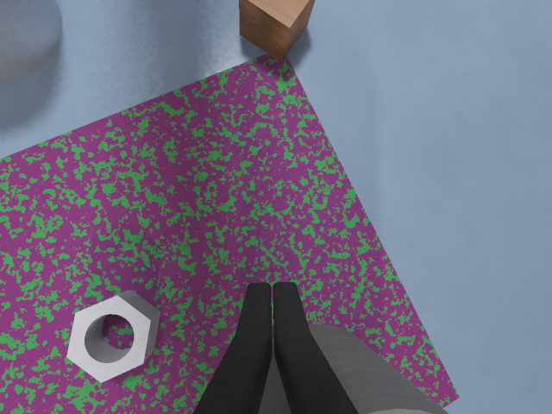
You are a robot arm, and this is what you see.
nearest fingertip candidate the nut vs the block = nut
the surface at (159,211) from fingertips, gripper axes (cm; positive means left and up and forward) = [+6.9, +1.3, +7.4]
the surface at (507,82) lateral displacement relative to the gripper (cm; positive means left) = -18.0
the surface at (484,403) depth along approach from the fingertips (cm) = 4.3
the surface at (484,403) left/right from fingers (cm; count left as positive) = -14.0
the surface at (507,82) axial distance ahead of gripper (cm) = 13.5
the surface at (507,82) vertical offset from gripper line, end-effector frame (cm; positive means up) = +9.4
